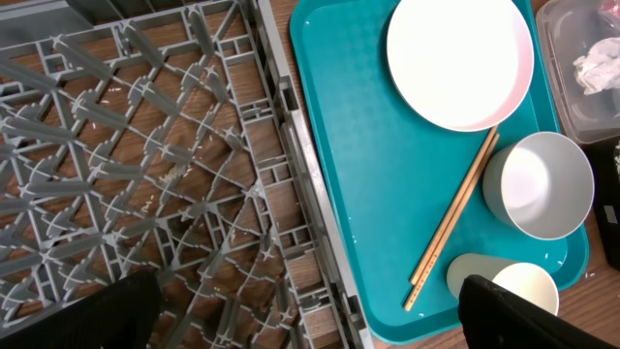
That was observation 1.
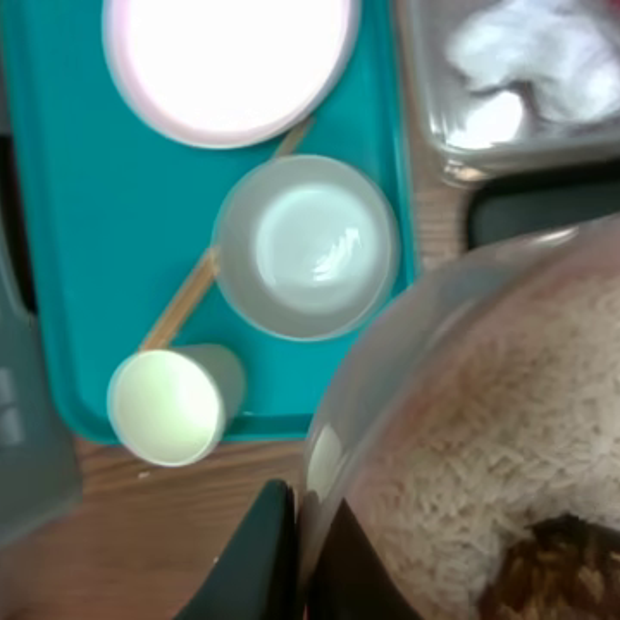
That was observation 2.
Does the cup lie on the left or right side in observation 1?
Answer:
right
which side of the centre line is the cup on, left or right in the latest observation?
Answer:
left
